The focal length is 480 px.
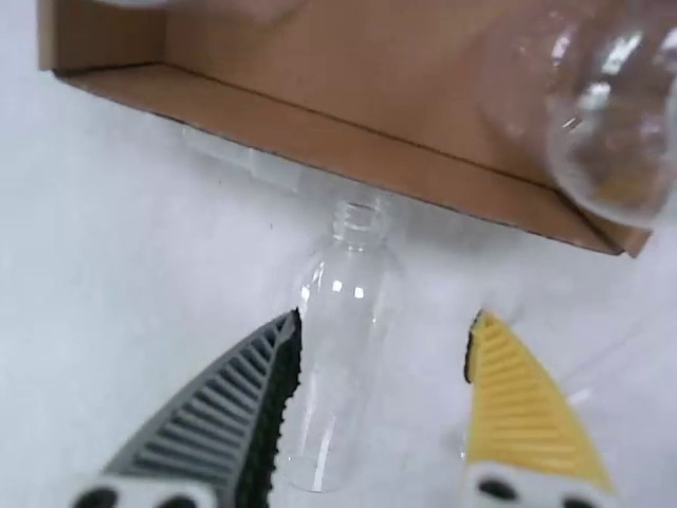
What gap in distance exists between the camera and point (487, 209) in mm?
125

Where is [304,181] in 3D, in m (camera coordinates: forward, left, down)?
(0.183, 0.010, -0.026)

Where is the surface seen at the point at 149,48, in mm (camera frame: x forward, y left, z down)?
(155, 58, -65)

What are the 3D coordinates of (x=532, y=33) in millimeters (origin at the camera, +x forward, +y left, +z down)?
(143, -60, -64)

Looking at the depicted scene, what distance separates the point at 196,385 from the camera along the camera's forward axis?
0.327 feet

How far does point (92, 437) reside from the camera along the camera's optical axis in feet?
0.868

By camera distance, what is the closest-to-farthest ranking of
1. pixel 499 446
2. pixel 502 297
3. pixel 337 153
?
pixel 499 446 → pixel 337 153 → pixel 502 297

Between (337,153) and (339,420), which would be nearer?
(337,153)

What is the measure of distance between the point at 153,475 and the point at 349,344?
0.131 metres

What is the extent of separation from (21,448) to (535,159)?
0.302 metres

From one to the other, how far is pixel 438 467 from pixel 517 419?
0.153 m

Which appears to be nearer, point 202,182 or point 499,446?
point 499,446

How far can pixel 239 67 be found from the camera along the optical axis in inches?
6.37

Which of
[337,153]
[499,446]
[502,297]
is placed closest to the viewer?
[499,446]

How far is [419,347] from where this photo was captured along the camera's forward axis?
0.660ft

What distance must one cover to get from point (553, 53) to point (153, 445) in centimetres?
14.6

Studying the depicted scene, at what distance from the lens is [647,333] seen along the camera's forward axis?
0.186 meters

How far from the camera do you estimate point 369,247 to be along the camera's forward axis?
0.607 feet

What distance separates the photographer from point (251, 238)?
0.656ft

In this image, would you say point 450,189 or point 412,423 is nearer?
point 450,189

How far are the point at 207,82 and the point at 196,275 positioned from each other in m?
0.086

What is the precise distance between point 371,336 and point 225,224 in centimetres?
7.7

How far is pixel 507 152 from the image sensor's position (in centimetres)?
16.1
